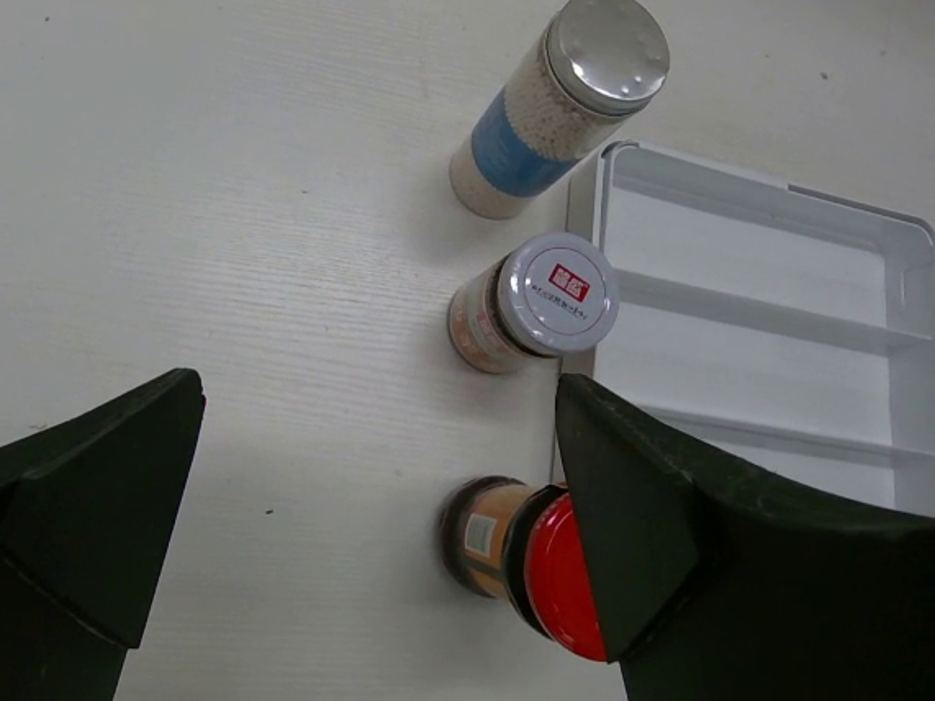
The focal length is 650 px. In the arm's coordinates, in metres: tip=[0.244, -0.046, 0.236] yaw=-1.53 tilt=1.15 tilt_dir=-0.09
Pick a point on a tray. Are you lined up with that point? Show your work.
Tray: at (773, 331)
Going straight down, the gripper lands at: (282, 438)
Offset right in the picture ≈ 0.335 m
Offset up in the picture ≈ 0.077 m
Picture right, in the arm's axes = (cos(yaw), sin(yaw)) = (cos(-1.53), sin(-1.53)) = (0.041, -0.999)
Picture up, in the arm's axes = (-sin(yaw), cos(yaw)) = (0.999, 0.041)
Move = offset right × picture right + offset up × picture up = 0.335 × (0.041, -0.999) + 0.077 × (0.999, 0.041) = (0.091, -0.332) m
New position = tip + move = (0.244, -0.046) + (0.091, -0.332) = (0.335, -0.378) m
Length of the move = √(0.091² + (-0.332)²) = 0.344 m
Lined up (within 0.02 m)? 0.344 ≥ 0.02, so no
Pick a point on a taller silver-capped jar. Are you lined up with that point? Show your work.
Taller silver-capped jar: at (595, 69)
Going straight down, the gripper lands at: (282, 438)
Offset right in the picture ≈ 0.113 m
Offset up in the picture ≈ 0.152 m
Picture right, in the arm's axes = (cos(yaw), sin(yaw)) = (cos(-1.53), sin(-1.53)) = (0.041, -0.999)
Picture up, in the arm's axes = (-sin(yaw), cos(yaw)) = (0.999, 0.041)
Move = offset right × picture right + offset up × picture up = 0.113 × (0.041, -0.999) + 0.152 × (0.999, 0.041) = (0.156, -0.107) m
New position = tip + move = (0.244, -0.046) + (0.156, -0.107) = (0.400, -0.153) m
Length of the move = √(0.156² + (-0.107)²) = 0.189 m
Lined up (within 0.02 m)? 0.189 ≥ 0.02, so no
